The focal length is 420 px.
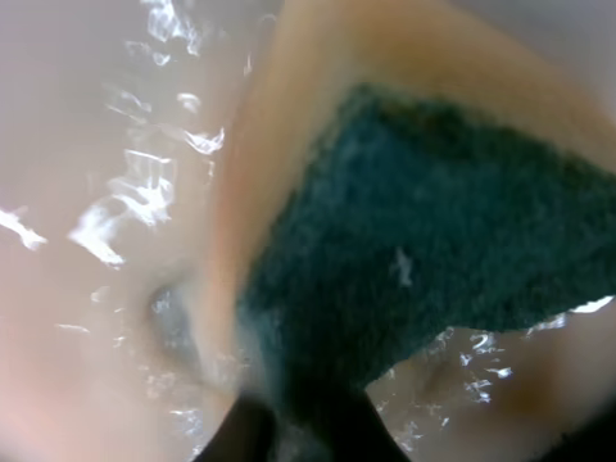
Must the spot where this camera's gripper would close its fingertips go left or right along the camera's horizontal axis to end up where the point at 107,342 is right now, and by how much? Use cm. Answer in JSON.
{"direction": "left", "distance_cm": 4.2}

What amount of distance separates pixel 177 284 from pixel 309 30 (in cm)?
5.4

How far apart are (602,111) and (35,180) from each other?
0.101 m

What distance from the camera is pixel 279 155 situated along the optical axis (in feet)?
0.241

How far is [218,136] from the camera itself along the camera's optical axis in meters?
0.072

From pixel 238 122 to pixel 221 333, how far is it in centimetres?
4.4

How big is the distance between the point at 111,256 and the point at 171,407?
44 mm

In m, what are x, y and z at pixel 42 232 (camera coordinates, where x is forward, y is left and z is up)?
(0.076, 0.049, 0.000)

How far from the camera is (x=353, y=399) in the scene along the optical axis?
7.2 centimetres

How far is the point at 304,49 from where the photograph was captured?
0.068 meters

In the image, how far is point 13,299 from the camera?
0.270ft

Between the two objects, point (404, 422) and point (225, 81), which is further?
point (404, 422)

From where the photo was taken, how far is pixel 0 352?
0.088 meters

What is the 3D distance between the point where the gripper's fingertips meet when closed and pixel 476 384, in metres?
0.045

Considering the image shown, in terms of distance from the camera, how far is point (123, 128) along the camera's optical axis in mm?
69

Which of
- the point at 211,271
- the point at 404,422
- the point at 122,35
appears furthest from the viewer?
the point at 404,422

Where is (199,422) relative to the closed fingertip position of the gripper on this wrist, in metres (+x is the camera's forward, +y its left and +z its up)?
(0.008, 0.026, -0.014)

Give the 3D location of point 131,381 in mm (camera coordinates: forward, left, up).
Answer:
(96, 41, -35)

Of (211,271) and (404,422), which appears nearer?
(211,271)

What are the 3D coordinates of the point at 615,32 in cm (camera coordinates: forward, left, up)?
(6.8, -5.1, 3.3)

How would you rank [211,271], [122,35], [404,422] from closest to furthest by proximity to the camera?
1. [122,35]
2. [211,271]
3. [404,422]

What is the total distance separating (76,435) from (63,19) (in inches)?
3.69

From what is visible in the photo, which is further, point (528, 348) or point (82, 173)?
point (528, 348)

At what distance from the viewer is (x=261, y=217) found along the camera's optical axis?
0.254ft

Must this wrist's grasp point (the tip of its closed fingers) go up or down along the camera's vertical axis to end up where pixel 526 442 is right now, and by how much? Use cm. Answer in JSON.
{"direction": "down", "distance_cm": 2.3}

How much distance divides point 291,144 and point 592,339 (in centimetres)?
8.6

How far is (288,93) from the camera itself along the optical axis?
70 mm
